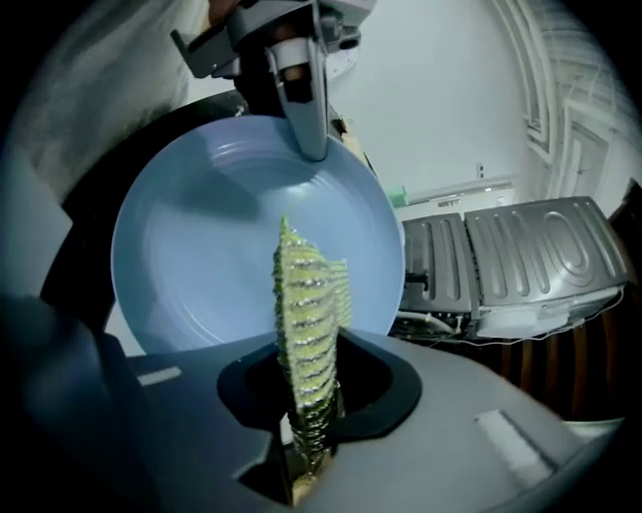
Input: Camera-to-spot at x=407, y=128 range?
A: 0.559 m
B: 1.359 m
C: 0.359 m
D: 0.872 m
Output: B
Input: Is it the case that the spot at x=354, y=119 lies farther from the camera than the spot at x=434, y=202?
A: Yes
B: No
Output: B
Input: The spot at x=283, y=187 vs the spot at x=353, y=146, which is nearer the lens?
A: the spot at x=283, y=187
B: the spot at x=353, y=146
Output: A
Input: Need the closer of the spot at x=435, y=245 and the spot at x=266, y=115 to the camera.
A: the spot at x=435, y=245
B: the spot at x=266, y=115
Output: B
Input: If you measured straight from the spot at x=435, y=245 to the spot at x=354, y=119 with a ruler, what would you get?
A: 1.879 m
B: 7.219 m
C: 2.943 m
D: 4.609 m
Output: A
